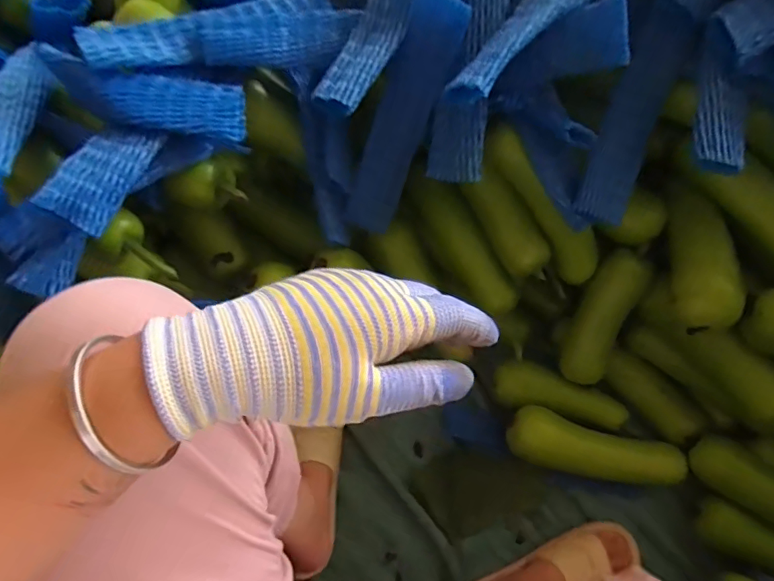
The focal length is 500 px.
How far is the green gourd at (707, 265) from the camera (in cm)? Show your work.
Endpoints: (681, 183), (689, 329)
Physical size ≈ 16.7 cm
Apparent size = √((689 − 681)² + (329 − 183)²) = 146 px
Distance = focal length × physical size ÷ apparent size = 500 × 16.7 ÷ 146 = 57.2 cm
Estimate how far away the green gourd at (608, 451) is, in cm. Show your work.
Endpoints: (509, 426), (685, 478)
Physical size ≈ 24.4 cm
Apparent size = √((685 − 509)² + (478 − 426)²) = 184 px
Distance = focal length × physical size ÷ apparent size = 500 × 24.4 ÷ 184 = 66.3 cm
